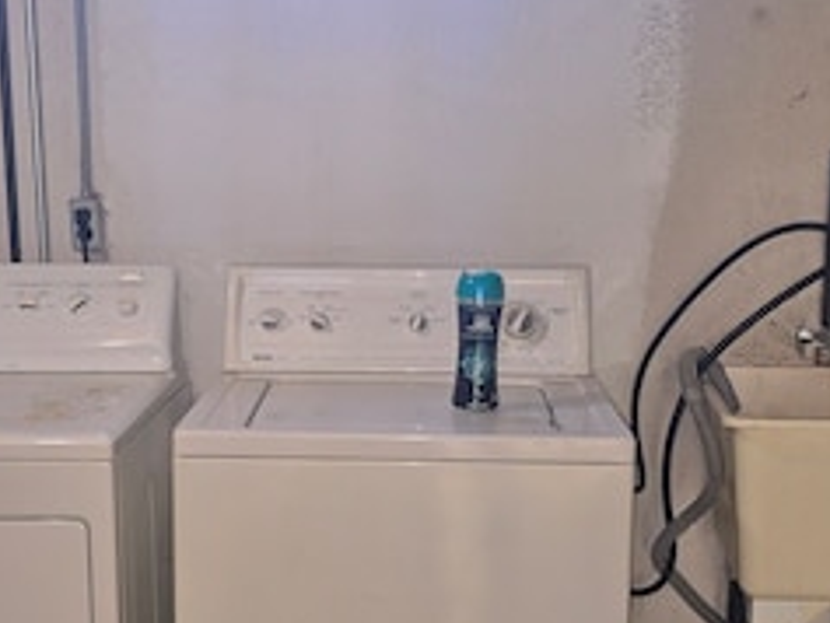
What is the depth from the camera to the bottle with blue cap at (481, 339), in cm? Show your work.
Opposite edges: (480, 270), (476, 410)
Actual size across the line of sight ≈ 20.8 cm
Size in the image = sqrt((480 - 476)^2 + (410 - 270)^2) = 140 px
Focal length ≈ 1460 px
Distance = focal length * actual size / size in the image = 1460 * 20.8 / 140 = 216.9 cm
